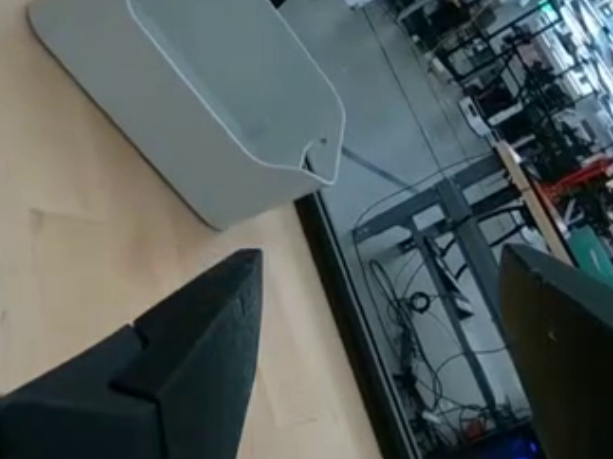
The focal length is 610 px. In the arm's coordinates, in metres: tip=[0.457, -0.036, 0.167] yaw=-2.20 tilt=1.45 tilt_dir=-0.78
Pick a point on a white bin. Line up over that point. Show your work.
White bin: at (202, 67)
Going straight down, the gripper lands: below the picture
Gap right in the picture ≈ 0.020 m
Gap up in the picture ≈ 0.352 m
Picture right, in the arm's axes = (cos(yaw), sin(yaw)) = (cos(-2.20), sin(-2.20)) = (-0.589, -0.808)
Picture up, in the arm's axes = (-sin(yaw), cos(yaw)) = (0.808, -0.589)
Move = gap right · picture right + gap up · picture up = 0.020 · (-0.589, -0.808) + 0.352 · (0.808, -0.589) = (0.273, -0.223) m
Goal = tip + move = (0.457, -0.036) + (0.273, -0.223) = (0.730, -0.259) m
Distance to move = √(0.273² + (-0.223)²) = 0.353 m
Lined up to begin with (within 0.02 m)? 0.353 ≥ 0.02, so no
